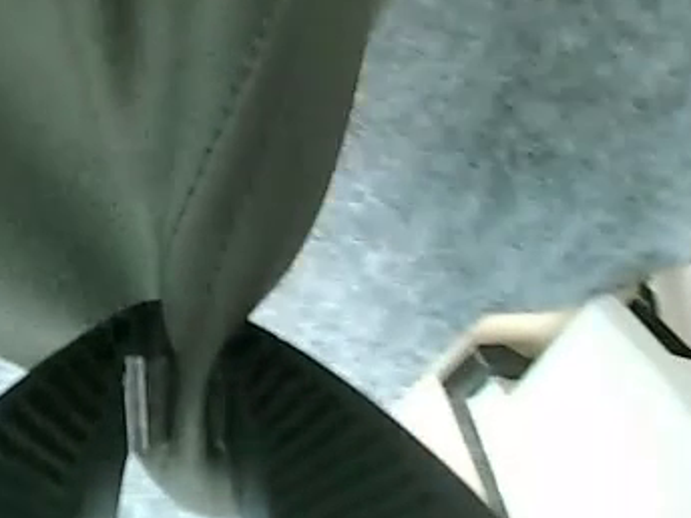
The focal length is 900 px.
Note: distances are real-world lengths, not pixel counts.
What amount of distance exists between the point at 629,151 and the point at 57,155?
0.110 meters

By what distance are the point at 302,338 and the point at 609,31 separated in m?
0.089

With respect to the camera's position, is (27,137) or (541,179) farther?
(541,179)

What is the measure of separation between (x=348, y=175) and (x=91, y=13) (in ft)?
0.209

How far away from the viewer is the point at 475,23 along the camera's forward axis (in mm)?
174

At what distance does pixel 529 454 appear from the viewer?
0.719ft

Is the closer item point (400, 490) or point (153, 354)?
point (400, 490)

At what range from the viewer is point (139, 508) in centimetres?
22.1

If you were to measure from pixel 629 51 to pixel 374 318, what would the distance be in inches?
2.96

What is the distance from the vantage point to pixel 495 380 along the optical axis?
22.7 centimetres

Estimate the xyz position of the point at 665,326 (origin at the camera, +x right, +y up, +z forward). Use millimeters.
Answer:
(68, -14, 208)

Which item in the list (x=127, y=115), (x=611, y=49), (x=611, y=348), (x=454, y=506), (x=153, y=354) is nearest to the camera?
(x=454, y=506)

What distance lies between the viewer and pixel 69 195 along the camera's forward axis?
0.520 feet

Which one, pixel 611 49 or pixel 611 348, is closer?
pixel 611 49

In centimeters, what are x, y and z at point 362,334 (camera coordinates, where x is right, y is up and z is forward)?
(0.4, -1.6, 20.4)

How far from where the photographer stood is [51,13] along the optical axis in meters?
0.145

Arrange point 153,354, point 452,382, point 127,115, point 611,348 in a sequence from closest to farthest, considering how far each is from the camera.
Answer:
1. point 153,354
2. point 127,115
3. point 611,348
4. point 452,382

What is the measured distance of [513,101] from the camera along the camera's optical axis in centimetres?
18.2

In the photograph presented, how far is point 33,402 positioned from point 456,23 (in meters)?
0.108

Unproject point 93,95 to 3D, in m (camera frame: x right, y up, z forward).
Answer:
(-0.044, 0.028, 0.152)

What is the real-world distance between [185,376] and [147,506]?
0.108 m

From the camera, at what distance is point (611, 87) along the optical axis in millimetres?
181

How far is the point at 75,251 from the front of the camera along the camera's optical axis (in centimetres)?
16.0
